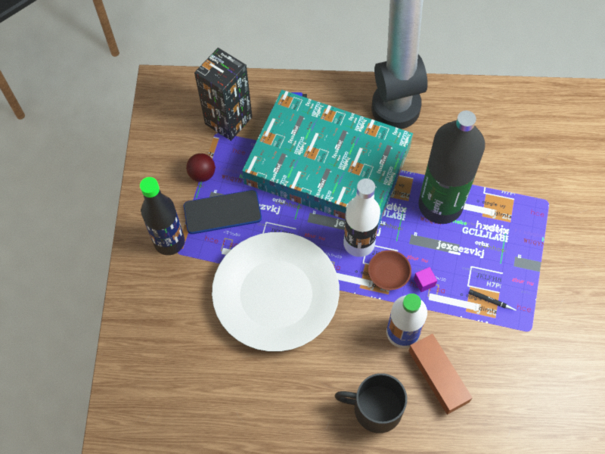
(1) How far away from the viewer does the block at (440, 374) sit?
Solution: 1.52 m
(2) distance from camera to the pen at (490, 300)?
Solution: 1.60 m
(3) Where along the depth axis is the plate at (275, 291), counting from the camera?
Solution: 1.62 m
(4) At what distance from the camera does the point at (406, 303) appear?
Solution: 1.44 m
